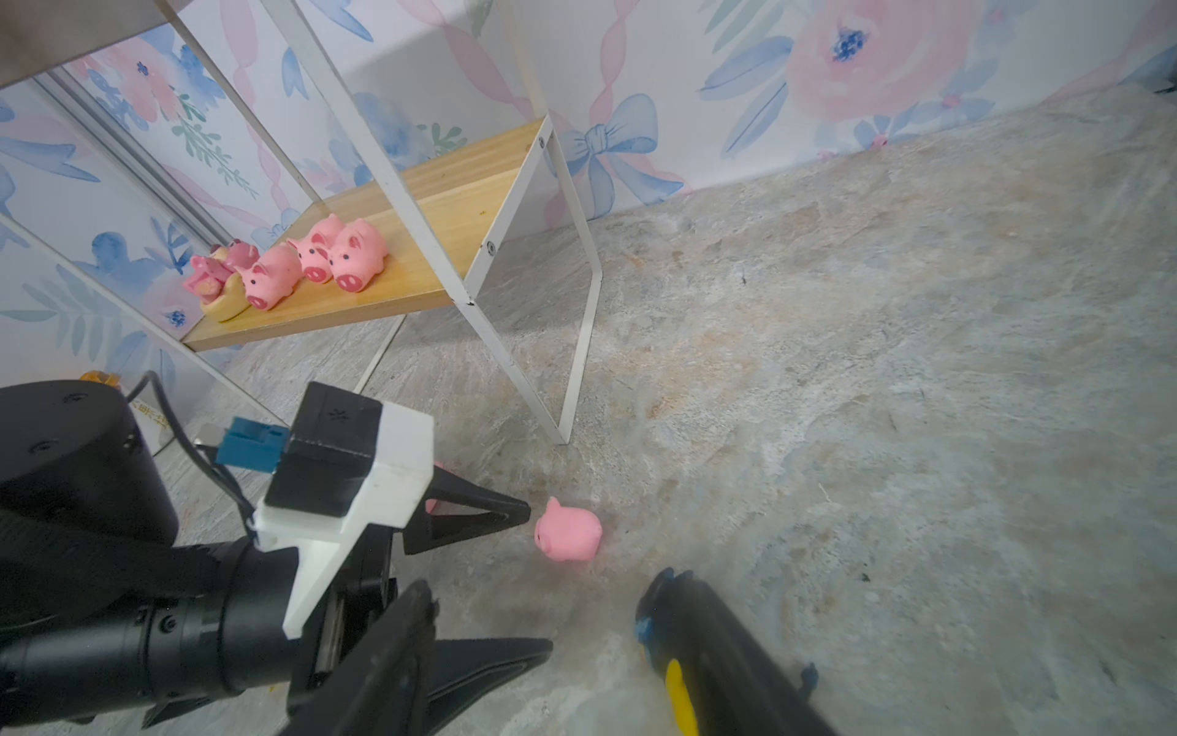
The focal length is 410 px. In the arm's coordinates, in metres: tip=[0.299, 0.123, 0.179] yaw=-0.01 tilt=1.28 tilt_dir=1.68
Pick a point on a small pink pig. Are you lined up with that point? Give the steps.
Small pink pig: at (357, 254)
Where the gripper would land if lowered straight down: (688, 721)
Error right in the picture ≈ -0.131 m
Error up in the picture ≈ 0.195 m
Picture right, in the arm's axes = (cos(yaw), sin(yaw)) = (cos(-0.01), sin(-0.01)) = (1.000, -0.010)
Picture up, in the arm's axes = (-sin(yaw), cos(yaw)) = (0.010, 1.000)
Move = error right · picture right + error up · picture up = -0.131 · (1.000, -0.010) + 0.195 · (0.010, 1.000) = (-0.129, 0.196) m
Target = tip + move = (0.299, 0.123) + (-0.129, 0.196) = (0.170, 0.319) m
Distance to move = √((-0.129)² + 0.196²) = 0.235 m
Lined up (within 0.02 m)? 0.235 ≥ 0.02, so no
